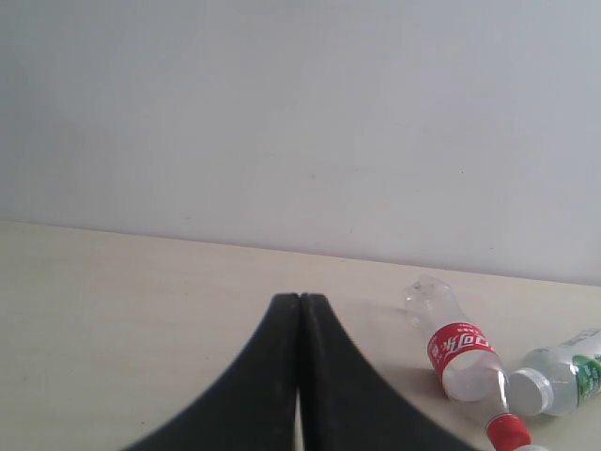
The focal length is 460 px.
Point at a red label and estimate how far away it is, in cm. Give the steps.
Pixel: (457, 338)
Edge pixels: (429, 357), (482, 333)
Size in pixels = sqrt((482 - 429)**2 + (357 - 333)**2) = 58 px
True size ~ 5.7 cm
Distance = focal length * true size / size in pixels = 460 * 5.7 / 58 = 45.2 cm
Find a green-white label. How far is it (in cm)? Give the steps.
Pixel: (587, 366)
Edge pixels: (585, 356), (591, 396)
Size in pixels = sqrt((591 - 585)**2 + (396 - 356)**2) = 40 px
True size ~ 3.8 cm
Distance = focal length * true size / size in pixels = 460 * 3.8 / 40 = 43.7 cm
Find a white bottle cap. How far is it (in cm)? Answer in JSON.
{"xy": [531, 392], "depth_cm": 43.2}
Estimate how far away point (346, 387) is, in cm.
7.5
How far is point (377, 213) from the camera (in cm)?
71.6
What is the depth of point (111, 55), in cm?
59.6
